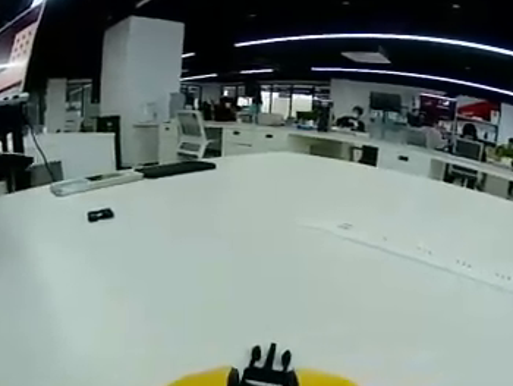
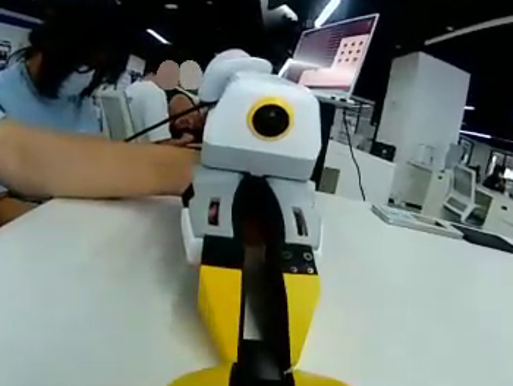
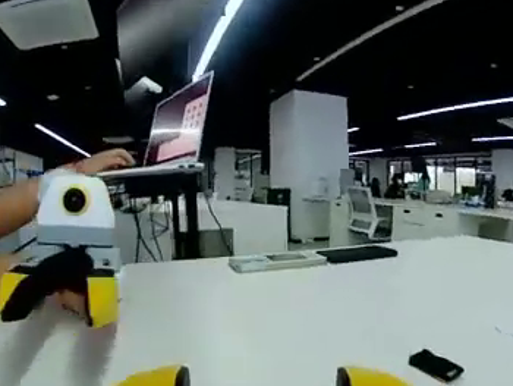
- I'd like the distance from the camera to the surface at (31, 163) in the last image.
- I'd say 184.4 inches.
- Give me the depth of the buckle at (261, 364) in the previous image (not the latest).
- Approximately 4.5 inches.
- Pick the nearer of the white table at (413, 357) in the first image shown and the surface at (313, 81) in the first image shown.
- Closer: the white table at (413, 357) in the first image shown
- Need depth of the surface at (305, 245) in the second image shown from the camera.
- Roughly 7.0 inches.
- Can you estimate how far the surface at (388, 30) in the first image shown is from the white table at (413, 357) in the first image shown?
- My estimate is 202.1 inches.
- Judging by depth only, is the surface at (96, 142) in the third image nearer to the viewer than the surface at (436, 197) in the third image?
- Nope.
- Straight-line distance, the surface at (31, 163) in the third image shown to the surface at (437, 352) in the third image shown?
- Straight line: 248.8 inches.
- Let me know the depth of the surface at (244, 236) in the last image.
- 78.1 inches, roughly.
